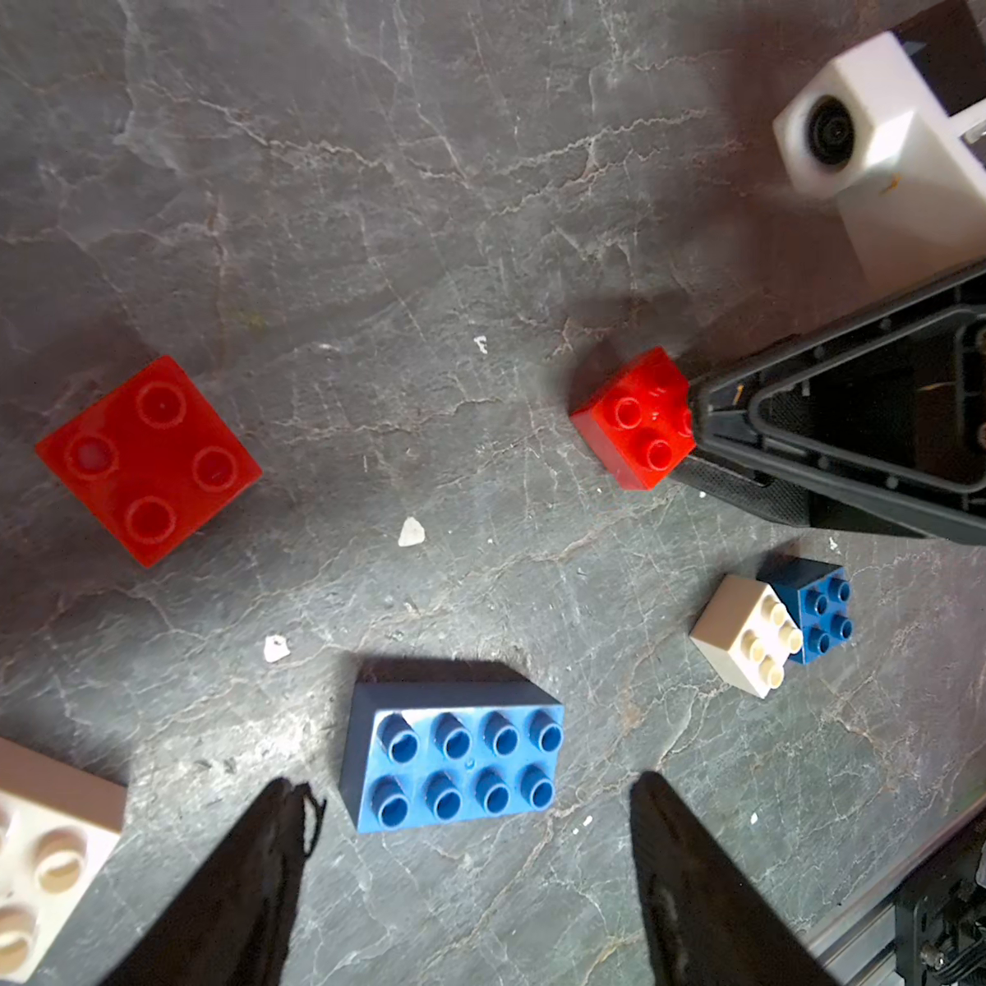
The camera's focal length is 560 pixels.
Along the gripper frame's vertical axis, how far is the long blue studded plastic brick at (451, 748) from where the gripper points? 0.04 m down.
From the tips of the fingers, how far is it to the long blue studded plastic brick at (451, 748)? 0.06 m.
